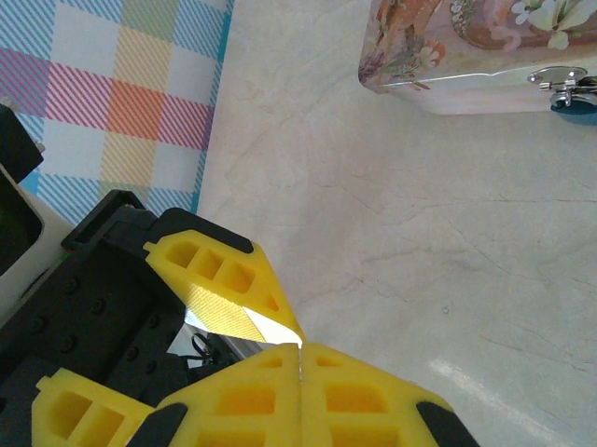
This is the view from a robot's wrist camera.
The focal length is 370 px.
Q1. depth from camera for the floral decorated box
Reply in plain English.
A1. Roughly 205 millimeters.

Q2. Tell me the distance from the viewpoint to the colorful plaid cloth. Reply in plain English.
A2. Estimated at 627 millimeters.

